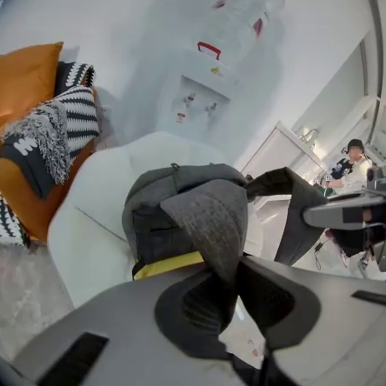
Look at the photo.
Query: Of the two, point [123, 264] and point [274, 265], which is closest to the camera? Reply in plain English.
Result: I'd say point [274, 265].
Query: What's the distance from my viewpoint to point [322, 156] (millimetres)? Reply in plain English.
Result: Its depth is about 1921 mm.
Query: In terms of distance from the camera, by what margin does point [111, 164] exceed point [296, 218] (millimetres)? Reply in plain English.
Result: Estimated 282 mm.
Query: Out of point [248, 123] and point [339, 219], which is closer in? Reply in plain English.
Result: Point [339, 219], by the look of it.
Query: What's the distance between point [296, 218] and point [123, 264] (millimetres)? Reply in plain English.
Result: roughly 437 mm
